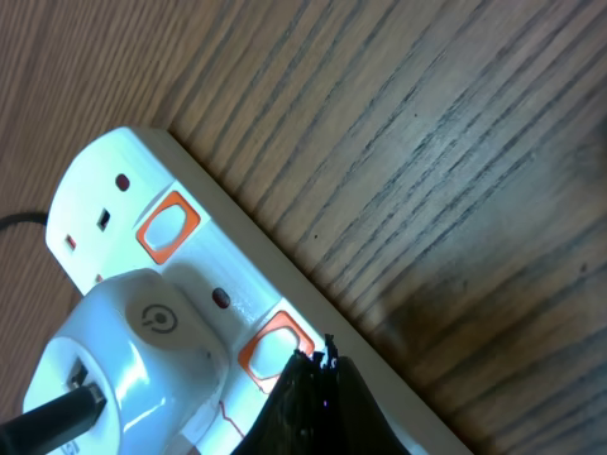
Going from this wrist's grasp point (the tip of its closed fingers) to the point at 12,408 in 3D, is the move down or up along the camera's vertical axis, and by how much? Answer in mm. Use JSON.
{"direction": "down", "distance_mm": 80}

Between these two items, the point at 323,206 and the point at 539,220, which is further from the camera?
the point at 323,206

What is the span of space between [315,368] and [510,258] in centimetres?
6.2

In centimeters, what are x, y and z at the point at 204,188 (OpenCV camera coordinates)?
(-3.4, -1.3, 14.6)

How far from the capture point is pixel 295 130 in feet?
0.446

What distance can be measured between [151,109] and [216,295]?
87 mm

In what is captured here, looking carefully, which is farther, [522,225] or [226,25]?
[226,25]

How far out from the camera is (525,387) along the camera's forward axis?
0.360 feet

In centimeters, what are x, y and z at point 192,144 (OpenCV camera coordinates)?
(-4.2, -3.2, 16.0)

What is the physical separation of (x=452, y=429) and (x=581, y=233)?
0.069 metres

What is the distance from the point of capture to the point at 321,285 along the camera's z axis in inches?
5.46

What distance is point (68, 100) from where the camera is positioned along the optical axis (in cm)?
19.6

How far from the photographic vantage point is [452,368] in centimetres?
12.0

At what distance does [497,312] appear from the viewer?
0.111 meters

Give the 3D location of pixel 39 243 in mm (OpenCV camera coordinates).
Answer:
(-139, 8, 226)

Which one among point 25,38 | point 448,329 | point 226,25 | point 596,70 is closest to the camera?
point 596,70

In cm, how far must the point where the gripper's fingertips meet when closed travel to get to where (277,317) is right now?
3.2

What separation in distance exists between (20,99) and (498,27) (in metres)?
0.225

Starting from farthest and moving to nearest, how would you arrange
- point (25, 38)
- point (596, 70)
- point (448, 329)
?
point (25, 38) > point (448, 329) > point (596, 70)

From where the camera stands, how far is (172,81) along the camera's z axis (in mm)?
161

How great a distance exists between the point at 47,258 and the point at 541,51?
24.0cm

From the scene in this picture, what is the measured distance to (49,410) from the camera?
3.87 inches

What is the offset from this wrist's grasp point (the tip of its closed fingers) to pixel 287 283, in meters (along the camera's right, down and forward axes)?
(-0.011, -0.017, 0.036)

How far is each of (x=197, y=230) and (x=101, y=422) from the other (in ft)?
0.192

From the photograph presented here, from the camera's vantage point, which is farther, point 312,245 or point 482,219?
point 312,245

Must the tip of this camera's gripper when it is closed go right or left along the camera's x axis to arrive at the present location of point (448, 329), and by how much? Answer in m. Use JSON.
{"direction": "right", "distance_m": 0.037}

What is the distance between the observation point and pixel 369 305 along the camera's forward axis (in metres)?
0.131
